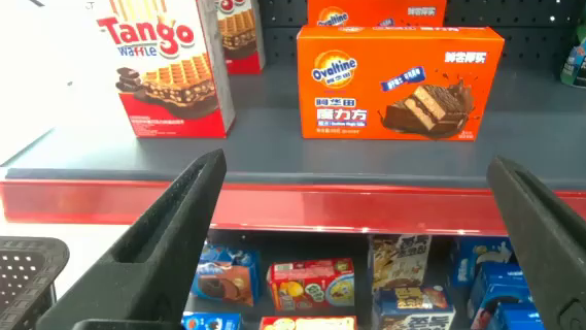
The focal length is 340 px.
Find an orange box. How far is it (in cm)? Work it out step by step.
Location: (394, 81)
Endpoints: (298, 82), (490, 84)
Apparent size = sqrt((490 - 298)^2 + (84 - 82)^2) = 192 px
Real size: about 16.6 cm
Distance = focal length * real size / apparent size = 340 * 16.6 / 192 = 29.4 cm
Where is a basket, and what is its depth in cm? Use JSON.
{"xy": [33, 256], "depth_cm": 29.5}
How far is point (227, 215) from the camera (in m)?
0.293
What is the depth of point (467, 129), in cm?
32.3
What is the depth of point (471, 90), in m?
0.297
